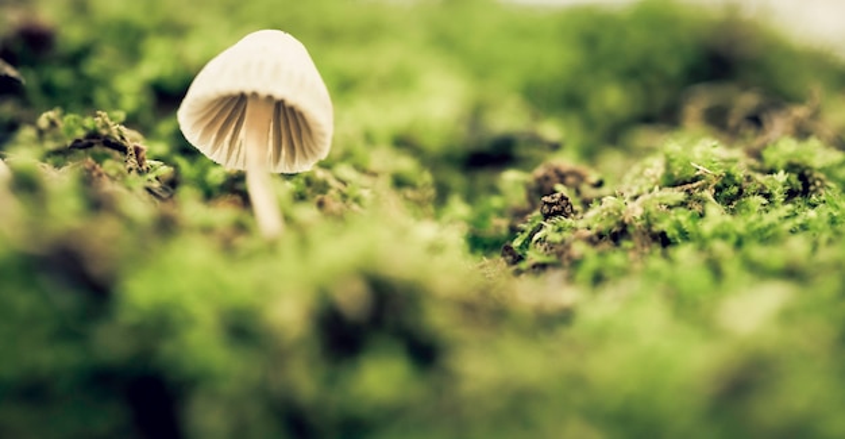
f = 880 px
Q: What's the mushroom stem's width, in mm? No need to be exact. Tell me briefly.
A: The mushroom stem: about 3 mm.
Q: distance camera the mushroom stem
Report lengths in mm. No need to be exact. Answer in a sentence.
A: It's about 109 mm away.
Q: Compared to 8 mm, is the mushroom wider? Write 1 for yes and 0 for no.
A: 1
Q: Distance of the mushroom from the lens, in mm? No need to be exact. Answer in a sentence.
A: Its depth is about 111 mm.
